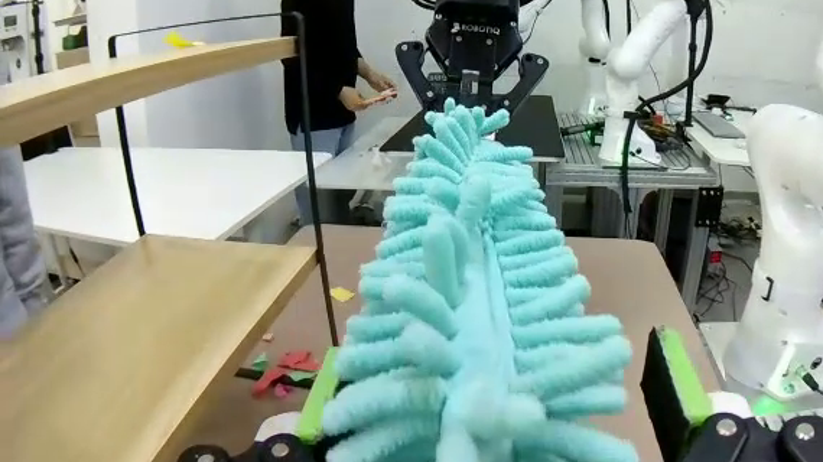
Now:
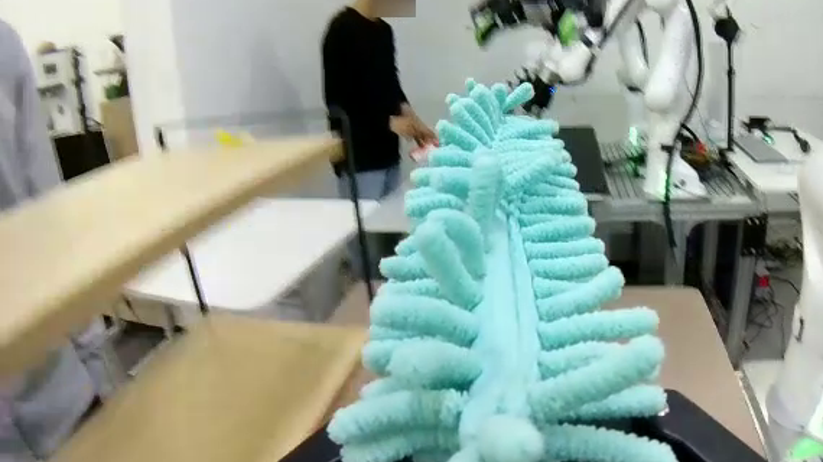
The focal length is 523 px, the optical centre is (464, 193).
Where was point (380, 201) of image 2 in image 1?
[334, 157]
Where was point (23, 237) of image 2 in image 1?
out of view
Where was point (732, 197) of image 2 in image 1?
[688, 167]
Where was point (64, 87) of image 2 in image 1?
[22, 39]
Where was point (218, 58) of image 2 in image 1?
[177, 9]
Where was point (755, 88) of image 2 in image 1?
[716, 69]
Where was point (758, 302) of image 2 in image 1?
[710, 277]
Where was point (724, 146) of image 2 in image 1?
[682, 120]
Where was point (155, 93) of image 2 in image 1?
hidden
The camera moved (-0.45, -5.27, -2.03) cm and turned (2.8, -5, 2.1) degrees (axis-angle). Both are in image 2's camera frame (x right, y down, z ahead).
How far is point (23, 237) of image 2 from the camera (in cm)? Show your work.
Same point in image 1: out of view, so can't triangulate
Depth: about 21.5 cm
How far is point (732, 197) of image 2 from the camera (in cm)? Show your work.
Same point in image 1: (688, 167)
Lens distortion: too large to triangulate
Depth: about 164.2 cm
